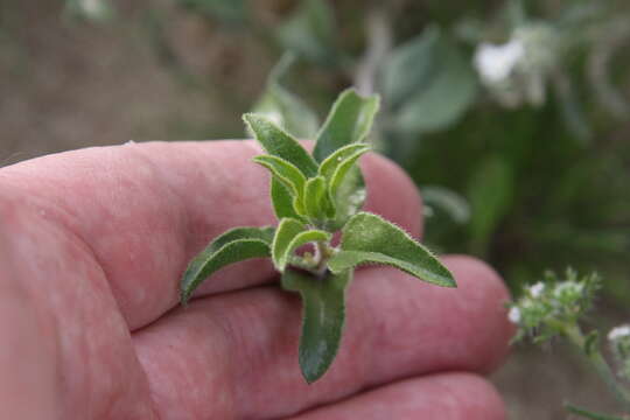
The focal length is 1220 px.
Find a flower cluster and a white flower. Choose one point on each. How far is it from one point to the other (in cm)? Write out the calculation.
Flower cluster: at (553, 305), depth ≈ 21.1 cm
White flower: at (497, 60), depth ≈ 30.7 cm
Offset across the image ≈ 5.4 cm
Depth offset = 30.7 - 21.1 = 9.6 cm
Straight-line distance = sqrt(offset across the image^2 + depth offset^2) = sqrt(5.4^2 + 9.6^2) = 11.0 cm
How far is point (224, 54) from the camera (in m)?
0.397
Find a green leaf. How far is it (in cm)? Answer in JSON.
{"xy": [386, 250], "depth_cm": 19.6}
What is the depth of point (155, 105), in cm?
40.5
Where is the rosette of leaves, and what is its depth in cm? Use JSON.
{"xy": [314, 228], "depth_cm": 21.2}
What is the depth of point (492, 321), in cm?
26.4
